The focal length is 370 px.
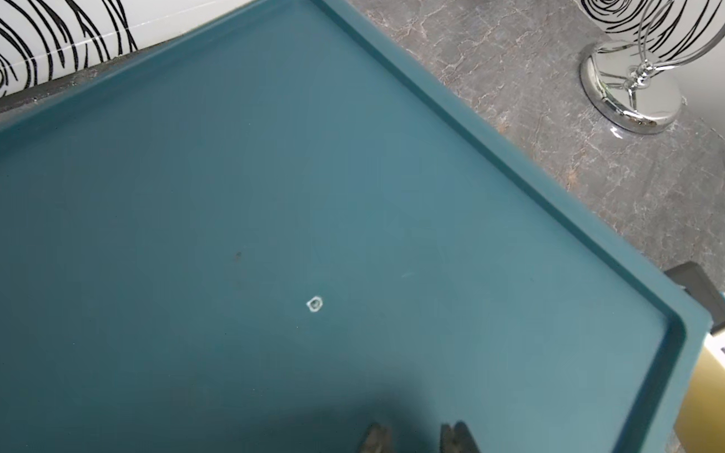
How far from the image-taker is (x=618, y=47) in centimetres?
49.9

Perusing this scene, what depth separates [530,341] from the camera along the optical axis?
105 mm

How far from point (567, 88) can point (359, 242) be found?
48.6 cm

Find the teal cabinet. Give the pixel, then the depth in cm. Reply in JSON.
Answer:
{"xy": [232, 180], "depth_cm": 13.3}

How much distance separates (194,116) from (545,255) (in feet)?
0.432

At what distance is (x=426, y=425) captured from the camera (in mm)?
96

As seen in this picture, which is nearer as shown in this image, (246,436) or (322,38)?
(246,436)

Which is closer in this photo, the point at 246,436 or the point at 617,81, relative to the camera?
the point at 246,436

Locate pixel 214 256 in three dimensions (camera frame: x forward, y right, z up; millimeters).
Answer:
(122, -44, -9)

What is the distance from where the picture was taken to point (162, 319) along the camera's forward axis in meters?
0.114

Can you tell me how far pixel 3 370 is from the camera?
0.109 m

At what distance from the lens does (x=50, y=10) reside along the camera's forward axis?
15.49 inches

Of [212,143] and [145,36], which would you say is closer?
[212,143]

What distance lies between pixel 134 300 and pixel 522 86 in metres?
0.486

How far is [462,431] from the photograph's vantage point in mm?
85

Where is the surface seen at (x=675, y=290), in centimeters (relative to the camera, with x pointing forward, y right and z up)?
(10.8, 10.3, -2.0)

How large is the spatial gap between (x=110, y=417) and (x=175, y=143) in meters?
0.080

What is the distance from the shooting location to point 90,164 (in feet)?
0.442
